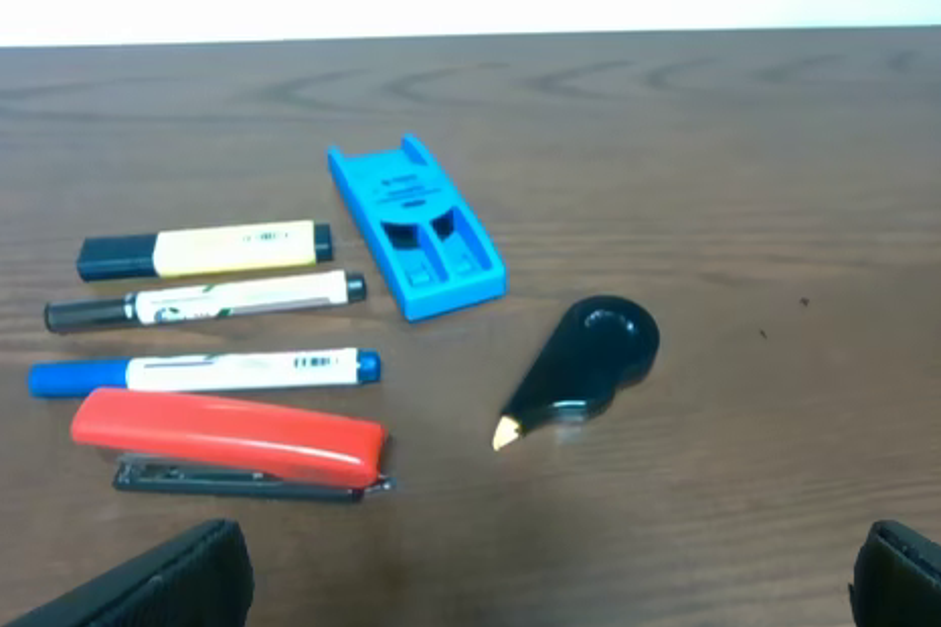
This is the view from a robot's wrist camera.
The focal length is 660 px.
Query: quick check: the blue-capped marker seen at 328,367 or the blue case closer to cam?
Result: The blue-capped marker
Query: depth of the yellow highlighter
Result: About 0.32 m
Query: Estimate, in the real 3D scene, the distance from the yellow highlighter seen at 170,253 to the blue-capped marker seen at 328,367.
Result: About 0.11 m
Query: Hey, how wide's the blue case?
Result: About 0.05 m
